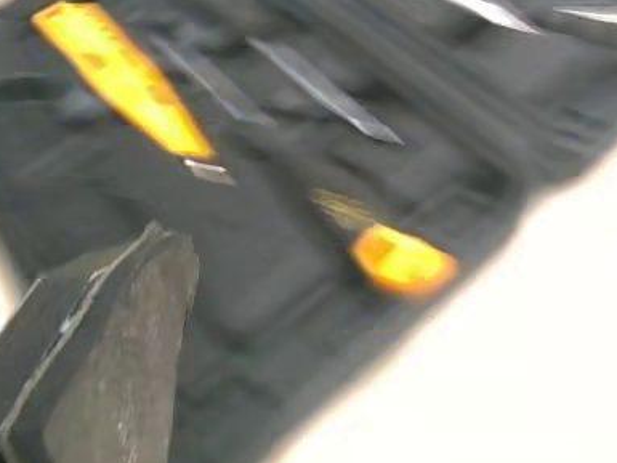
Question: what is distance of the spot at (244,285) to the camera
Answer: around 18.3 cm

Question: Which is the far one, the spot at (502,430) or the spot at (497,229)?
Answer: the spot at (497,229)

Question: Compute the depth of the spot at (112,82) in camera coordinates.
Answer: around 24.7 cm

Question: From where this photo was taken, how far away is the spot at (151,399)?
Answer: around 8.1 cm

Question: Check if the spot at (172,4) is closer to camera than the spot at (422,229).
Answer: no

